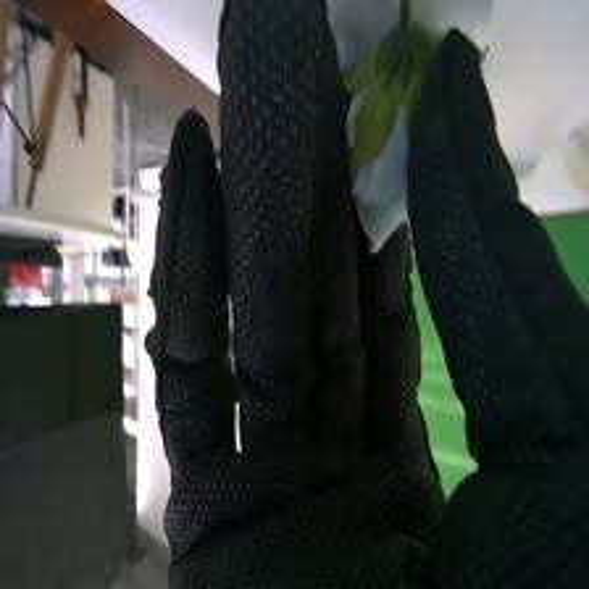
Operator: Which is the far one, the surface at (143, 256) or the surface at (59, 458)?
Robot: the surface at (143, 256)
Operator: Find the distance between the surface at (153, 479) and the surface at (143, 256).
Robot: about 1.36 m
Operator: Of the two, the surface at (67, 411) and the surface at (148, 414), which is closest to the camera?
Robot: the surface at (67, 411)
